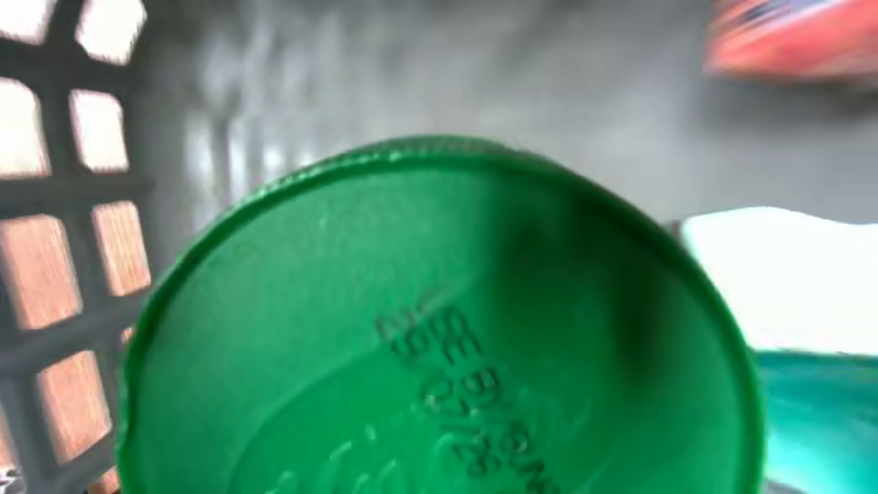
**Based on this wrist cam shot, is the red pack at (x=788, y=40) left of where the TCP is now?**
no

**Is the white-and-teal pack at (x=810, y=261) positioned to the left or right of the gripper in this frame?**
right

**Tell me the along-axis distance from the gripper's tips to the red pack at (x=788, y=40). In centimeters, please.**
4.0 cm

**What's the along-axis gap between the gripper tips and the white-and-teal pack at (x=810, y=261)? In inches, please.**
1.9 in

